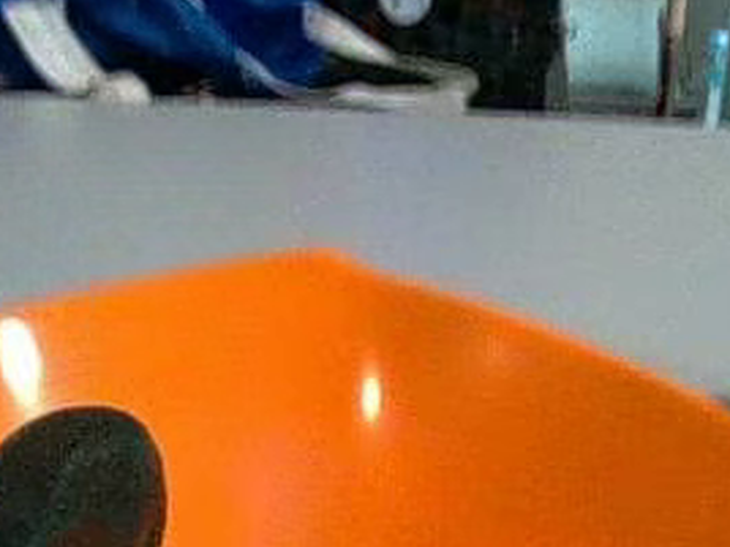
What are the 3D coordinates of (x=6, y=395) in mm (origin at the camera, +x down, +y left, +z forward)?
(25, 72, 228)

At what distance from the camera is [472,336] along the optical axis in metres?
0.236

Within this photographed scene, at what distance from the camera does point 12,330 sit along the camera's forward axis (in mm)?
235

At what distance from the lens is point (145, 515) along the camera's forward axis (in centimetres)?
9.5

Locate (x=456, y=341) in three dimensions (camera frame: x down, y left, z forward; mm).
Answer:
(15, -20, 238)

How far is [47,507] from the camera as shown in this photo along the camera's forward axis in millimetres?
77

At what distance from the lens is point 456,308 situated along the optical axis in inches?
9.48

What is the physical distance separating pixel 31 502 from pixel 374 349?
171 millimetres

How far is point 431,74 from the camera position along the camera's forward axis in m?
0.837

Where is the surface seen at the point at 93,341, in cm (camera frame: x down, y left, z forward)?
(1.5, 5.8, 24.1)

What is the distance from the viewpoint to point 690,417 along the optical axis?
196mm

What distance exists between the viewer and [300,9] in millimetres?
905

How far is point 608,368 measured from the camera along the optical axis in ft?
0.704
